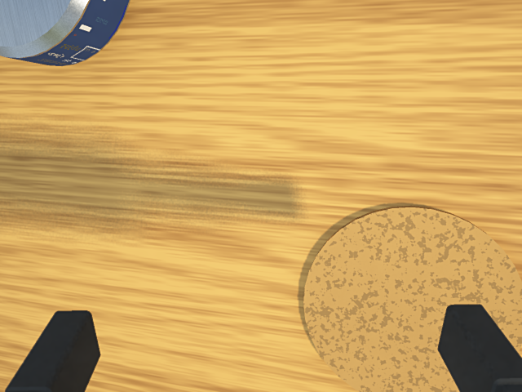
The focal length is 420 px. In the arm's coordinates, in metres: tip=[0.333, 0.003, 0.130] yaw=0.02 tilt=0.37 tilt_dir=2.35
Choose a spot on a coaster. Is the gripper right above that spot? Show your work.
Coaster: at (404, 296)
Spot straight below the gripper: (311, 246)
Offset right in the picture ≈ 0.043 m
Offset up in the picture ≈ -0.019 m
Picture right, in the arm's axes = (cos(yaw), sin(yaw)) = (cos(0.02), sin(0.02)) = (1.000, 0.020)
Picture up, in the arm's axes = (-sin(yaw), cos(yaw)) = (-0.020, 1.000)
Move = offset right × picture right + offset up × picture up = 0.043 × (1.000, 0.020) + (-0.019) × (-0.020, 1.000) = (0.043, -0.018) m
New position = tip + move = (0.333, 0.003) + (0.043, -0.018) = (0.376, -0.015) m
Length of the move = √(0.043² + (-0.018)²) = 0.047 m
Lined up (within 0.02 m)? 0.047 ≥ 0.02, so no
